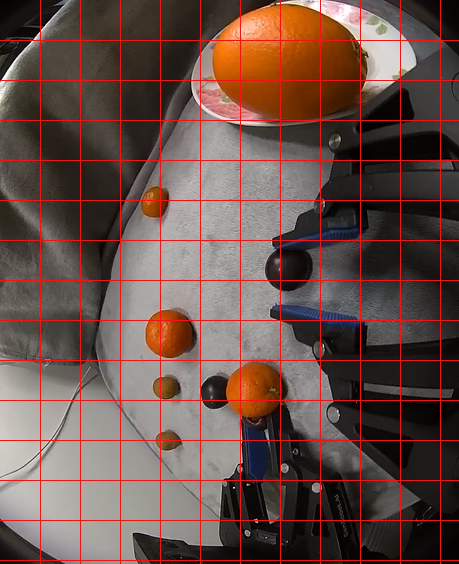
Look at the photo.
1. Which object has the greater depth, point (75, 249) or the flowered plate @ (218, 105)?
Point (75, 249).
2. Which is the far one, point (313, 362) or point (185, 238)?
Point (185, 238).
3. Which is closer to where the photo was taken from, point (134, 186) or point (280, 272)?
Point (280, 272).
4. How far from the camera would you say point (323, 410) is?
4.4 in.
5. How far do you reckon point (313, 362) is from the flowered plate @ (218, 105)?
7.3 in.
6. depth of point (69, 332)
10.2 in.
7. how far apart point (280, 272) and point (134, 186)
7.8 in.
